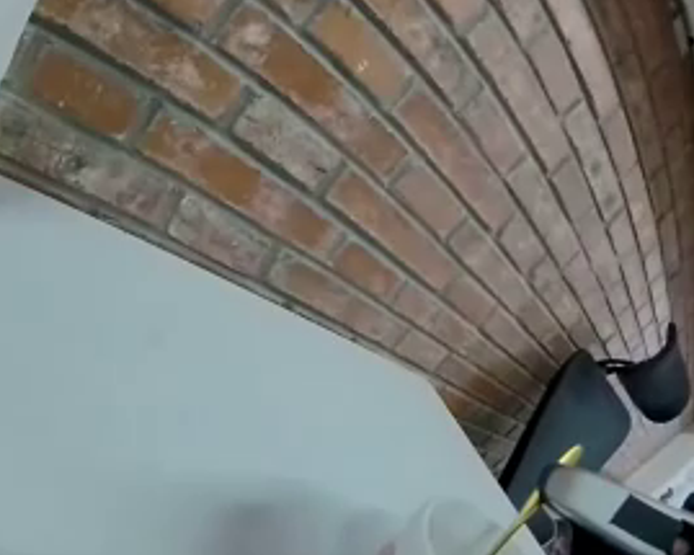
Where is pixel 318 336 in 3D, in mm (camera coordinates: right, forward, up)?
(-39, 524, -77)

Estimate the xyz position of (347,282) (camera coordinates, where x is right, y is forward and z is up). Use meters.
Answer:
(0.000, 0.536, -0.006)

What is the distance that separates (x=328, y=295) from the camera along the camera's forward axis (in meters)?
0.535

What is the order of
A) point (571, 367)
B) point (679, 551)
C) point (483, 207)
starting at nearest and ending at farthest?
1. point (679, 551)
2. point (483, 207)
3. point (571, 367)

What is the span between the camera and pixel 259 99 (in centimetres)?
40.1

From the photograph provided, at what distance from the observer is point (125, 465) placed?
0.671ft

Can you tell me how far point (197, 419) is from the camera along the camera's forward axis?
27.3 centimetres

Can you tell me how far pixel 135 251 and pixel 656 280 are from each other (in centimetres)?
104.3

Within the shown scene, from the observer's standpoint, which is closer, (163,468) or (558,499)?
(558,499)

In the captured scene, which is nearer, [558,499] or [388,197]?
[558,499]

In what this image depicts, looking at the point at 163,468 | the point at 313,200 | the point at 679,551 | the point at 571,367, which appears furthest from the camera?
the point at 571,367

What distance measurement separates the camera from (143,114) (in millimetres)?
372

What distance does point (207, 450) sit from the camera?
0.253 meters

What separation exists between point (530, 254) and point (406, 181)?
0.901 feet

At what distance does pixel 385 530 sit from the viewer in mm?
285

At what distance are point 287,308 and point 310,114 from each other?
23.5 cm

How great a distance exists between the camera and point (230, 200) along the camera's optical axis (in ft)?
1.437

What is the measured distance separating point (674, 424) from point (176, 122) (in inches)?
106.30

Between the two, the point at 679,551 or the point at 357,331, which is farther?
the point at 357,331

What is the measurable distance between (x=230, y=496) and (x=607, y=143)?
68.7cm

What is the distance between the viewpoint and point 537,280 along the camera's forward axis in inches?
26.03

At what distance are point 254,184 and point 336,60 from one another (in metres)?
0.151

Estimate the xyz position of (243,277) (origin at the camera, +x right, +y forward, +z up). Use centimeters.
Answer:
(-12.3, 48.4, 0.2)
